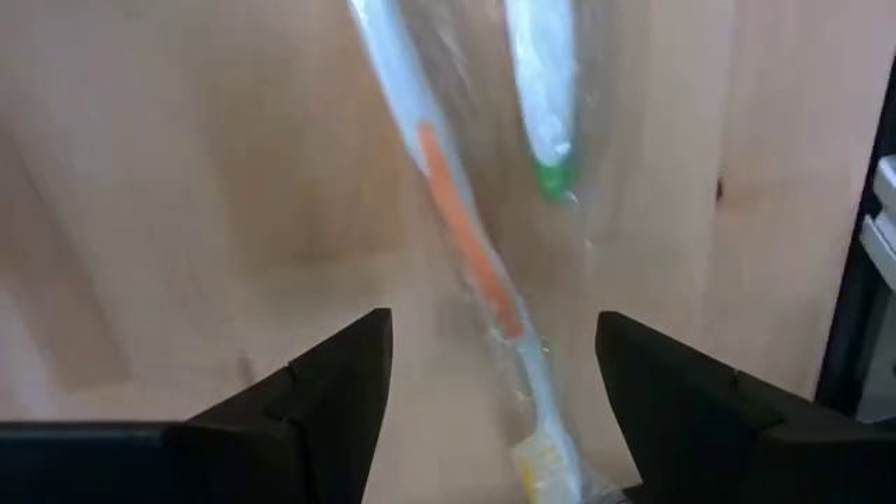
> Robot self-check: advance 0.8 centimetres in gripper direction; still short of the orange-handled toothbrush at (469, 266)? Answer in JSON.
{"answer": true}
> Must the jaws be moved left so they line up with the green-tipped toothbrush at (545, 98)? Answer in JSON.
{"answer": false}
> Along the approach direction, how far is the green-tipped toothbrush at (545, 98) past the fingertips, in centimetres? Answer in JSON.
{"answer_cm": 1.8}
